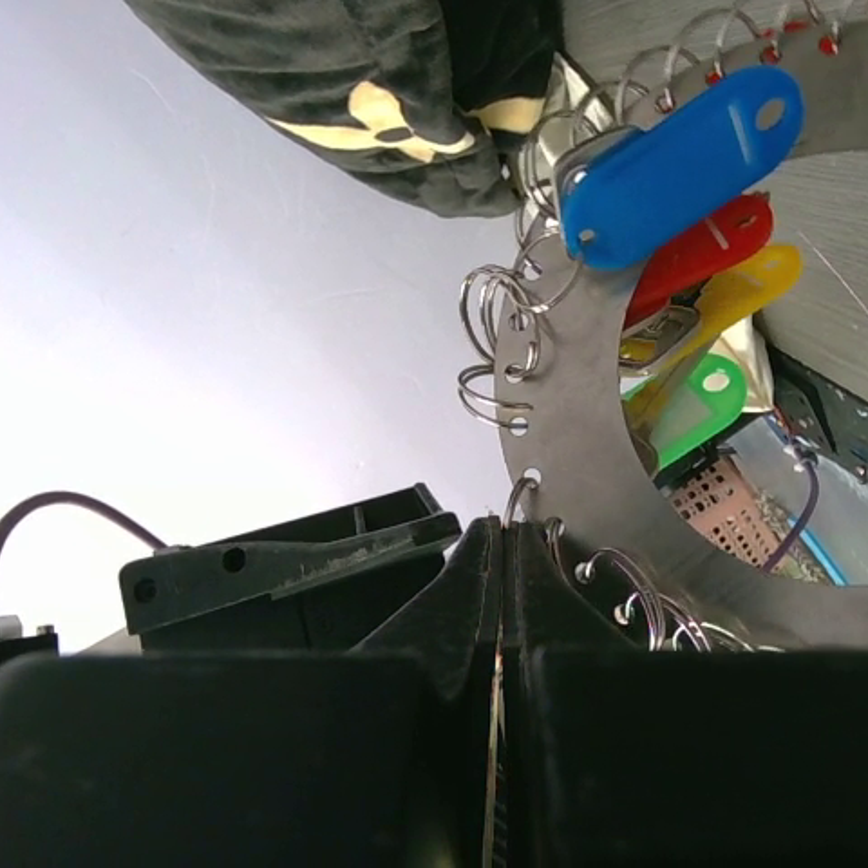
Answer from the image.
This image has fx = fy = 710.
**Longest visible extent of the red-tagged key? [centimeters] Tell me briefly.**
Around 3.2 cm long.

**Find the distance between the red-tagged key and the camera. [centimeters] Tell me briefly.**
Roughly 14.2 cm from the viewpoint.

